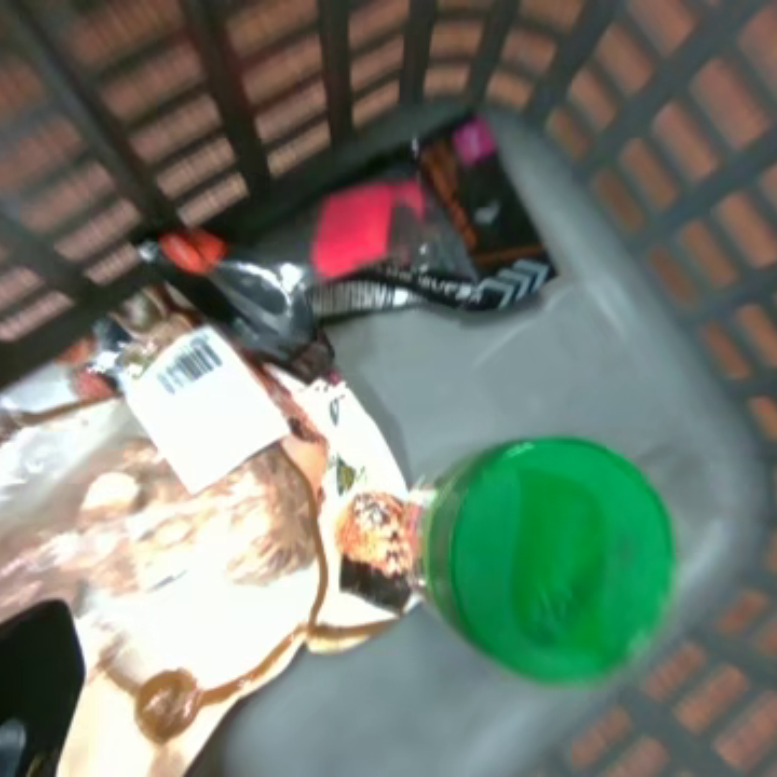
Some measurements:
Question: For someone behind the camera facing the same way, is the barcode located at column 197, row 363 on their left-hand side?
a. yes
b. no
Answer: a

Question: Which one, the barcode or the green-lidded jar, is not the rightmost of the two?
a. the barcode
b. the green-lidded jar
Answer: a

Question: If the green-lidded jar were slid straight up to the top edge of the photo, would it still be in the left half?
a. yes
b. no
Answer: b

